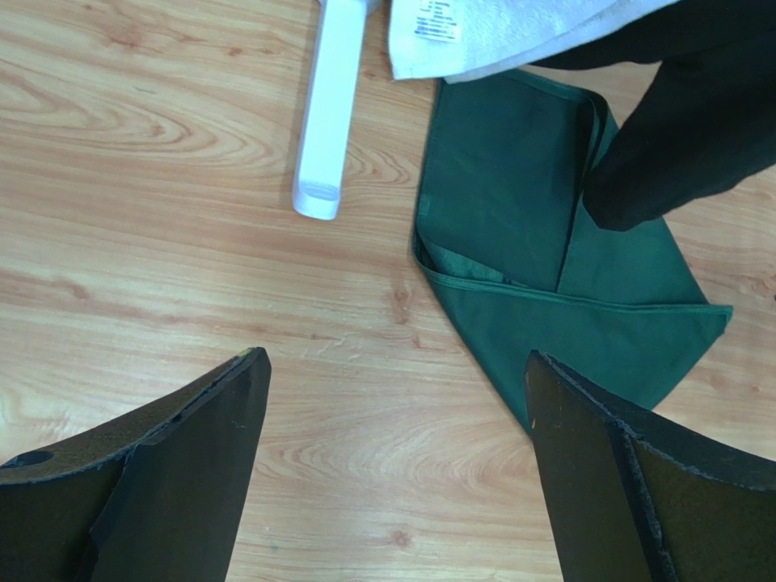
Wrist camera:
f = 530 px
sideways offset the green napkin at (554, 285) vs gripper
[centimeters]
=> right by 12.8 cm
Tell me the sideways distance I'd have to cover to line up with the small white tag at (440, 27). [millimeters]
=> right by 26 mm
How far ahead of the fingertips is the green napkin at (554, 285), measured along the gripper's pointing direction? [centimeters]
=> 20.4 cm
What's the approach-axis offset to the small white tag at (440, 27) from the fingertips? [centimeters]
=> 28.5 cm
